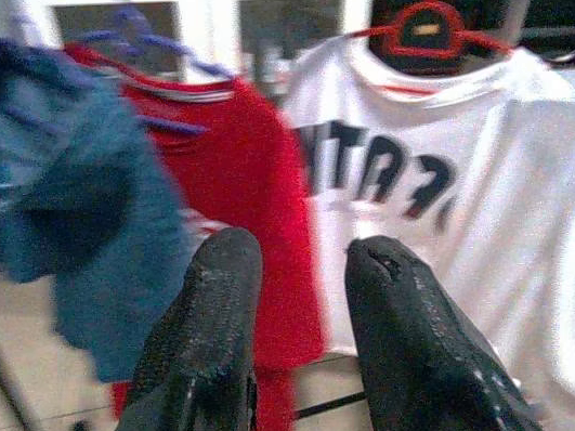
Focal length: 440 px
Q1. What's the camera's distance to the spot at <109, 65> (cm)? No need to be exact.
A1. The spot at <109, 65> appears at a camera distance of 41 cm.

Q2. how far away is the spot at <416, 49> from the camera in this shot
Give it in cm. No need to be exact.
A2. The camera depth at the spot at <416, 49> is 53 cm.

Q3. Compute the depth of the spot at <257, 70> in camera coordinates. Give it in cm. No need to be exact.
A3. The camera is separated from the spot at <257, 70> by 103 cm.

